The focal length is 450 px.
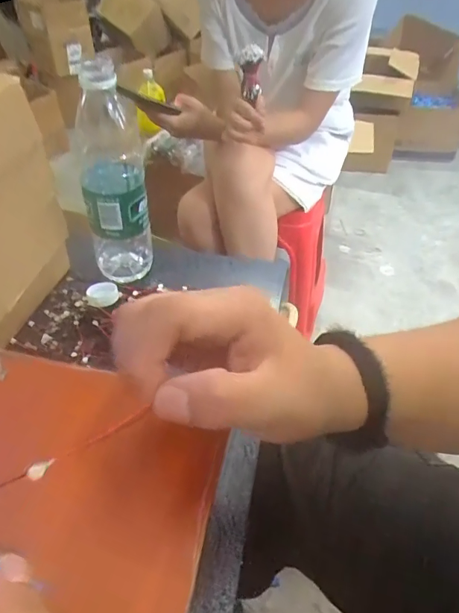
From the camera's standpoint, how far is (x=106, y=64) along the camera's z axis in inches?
14.89

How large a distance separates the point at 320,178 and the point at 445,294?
2.403ft

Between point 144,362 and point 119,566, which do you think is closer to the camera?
point 144,362

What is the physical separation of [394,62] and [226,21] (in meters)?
1.24

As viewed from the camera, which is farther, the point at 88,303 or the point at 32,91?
the point at 32,91

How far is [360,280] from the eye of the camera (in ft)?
4.99

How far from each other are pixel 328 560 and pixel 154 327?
0.43 meters

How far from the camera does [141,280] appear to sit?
514 millimetres

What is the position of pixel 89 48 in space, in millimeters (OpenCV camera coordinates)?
(-638, -1169, 2033)

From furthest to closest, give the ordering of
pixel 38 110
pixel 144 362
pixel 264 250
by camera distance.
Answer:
pixel 38 110 → pixel 264 250 → pixel 144 362

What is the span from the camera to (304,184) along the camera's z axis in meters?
1.01

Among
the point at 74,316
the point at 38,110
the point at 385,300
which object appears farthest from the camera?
the point at 38,110

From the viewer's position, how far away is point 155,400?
0.597ft

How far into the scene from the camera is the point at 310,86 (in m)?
0.85

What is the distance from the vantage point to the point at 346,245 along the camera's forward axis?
5.365 ft

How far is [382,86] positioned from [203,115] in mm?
1158

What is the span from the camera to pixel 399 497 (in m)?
0.46

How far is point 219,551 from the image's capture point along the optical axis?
31.9 centimetres

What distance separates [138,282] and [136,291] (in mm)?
23

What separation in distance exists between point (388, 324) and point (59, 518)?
129.5 centimetres

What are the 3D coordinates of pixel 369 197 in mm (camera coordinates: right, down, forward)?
(586, -458, 1878)

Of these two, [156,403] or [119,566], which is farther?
[119,566]

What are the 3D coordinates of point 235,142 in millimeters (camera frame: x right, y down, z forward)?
(10, -280, 764)
